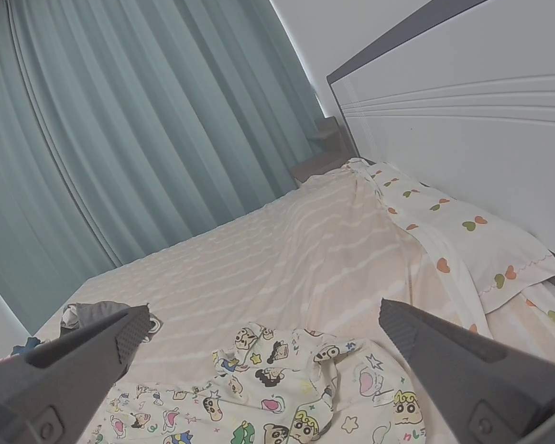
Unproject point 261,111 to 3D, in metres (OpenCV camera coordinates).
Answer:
(-0.093, -0.690, 1.446)

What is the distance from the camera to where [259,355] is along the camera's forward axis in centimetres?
45.4

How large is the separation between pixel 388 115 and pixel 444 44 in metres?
0.374

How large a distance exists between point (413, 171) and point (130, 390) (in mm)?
955

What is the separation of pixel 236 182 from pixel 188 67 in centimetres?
78.8

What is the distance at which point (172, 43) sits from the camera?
1171mm

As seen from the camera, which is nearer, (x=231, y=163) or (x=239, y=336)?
(x=239, y=336)

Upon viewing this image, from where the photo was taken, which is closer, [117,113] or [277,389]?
[277,389]

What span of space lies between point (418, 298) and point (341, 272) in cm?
14.0

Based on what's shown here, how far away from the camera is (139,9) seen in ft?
3.423

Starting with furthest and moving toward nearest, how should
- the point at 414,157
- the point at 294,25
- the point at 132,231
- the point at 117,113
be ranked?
the point at 132,231
the point at 117,113
the point at 294,25
the point at 414,157

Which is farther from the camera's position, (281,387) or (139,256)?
(139,256)

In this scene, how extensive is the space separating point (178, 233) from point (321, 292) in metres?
1.378

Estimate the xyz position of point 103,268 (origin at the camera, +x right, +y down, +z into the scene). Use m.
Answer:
(-1.268, 0.382, 1.578)

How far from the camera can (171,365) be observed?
1.710 ft

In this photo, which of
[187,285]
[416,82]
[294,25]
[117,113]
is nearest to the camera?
[416,82]

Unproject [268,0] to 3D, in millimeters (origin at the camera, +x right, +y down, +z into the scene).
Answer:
(-32, -1351, 1156)

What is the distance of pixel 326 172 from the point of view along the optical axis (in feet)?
4.277

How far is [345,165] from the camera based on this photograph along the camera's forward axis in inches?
49.10

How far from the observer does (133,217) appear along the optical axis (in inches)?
59.46

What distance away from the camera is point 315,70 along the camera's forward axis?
1.196 m

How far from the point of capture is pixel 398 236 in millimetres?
428

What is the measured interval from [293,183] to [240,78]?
2.501 ft
